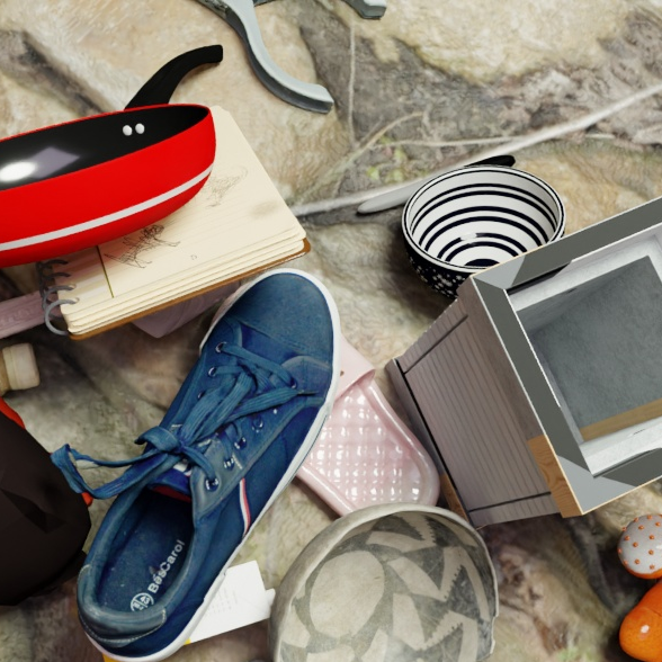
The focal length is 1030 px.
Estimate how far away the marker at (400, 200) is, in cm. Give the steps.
Edges: (356, 213), (514, 157)
True size across the line of sight ≈ 13.3 cm
Size in the image = √((514 − 356)² + (213 − 157)²) = 168 px
Depth = focal length × true size ÷ size in the image = 1030 × 13.3 ÷ 168 = 81.5 cm
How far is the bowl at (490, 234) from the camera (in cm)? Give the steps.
Edges: (414, 269), (555, 190)
True size across the line of sight ≈ 12.4 cm
Size in the image = √((555 − 414)² + (269 − 190)²) = 162 px
Depth = focal length × true size ÷ size in the image = 1030 × 12.4 ÷ 162 = 78.8 cm
